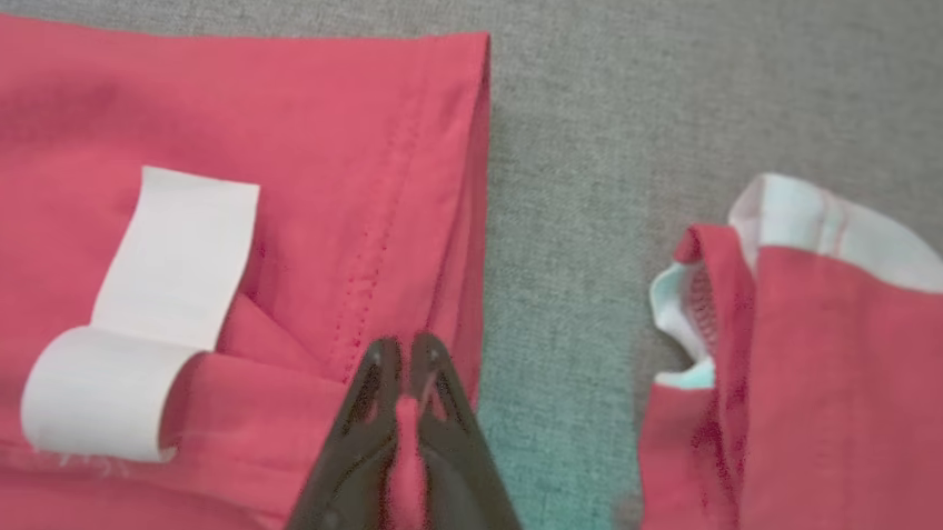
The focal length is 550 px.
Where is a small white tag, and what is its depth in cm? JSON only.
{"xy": [107, 369], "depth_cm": 9.2}
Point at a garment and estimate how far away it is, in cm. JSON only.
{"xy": [872, 458], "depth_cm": 9.3}
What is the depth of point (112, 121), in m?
0.129
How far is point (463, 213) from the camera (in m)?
0.116
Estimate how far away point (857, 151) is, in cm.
13.7
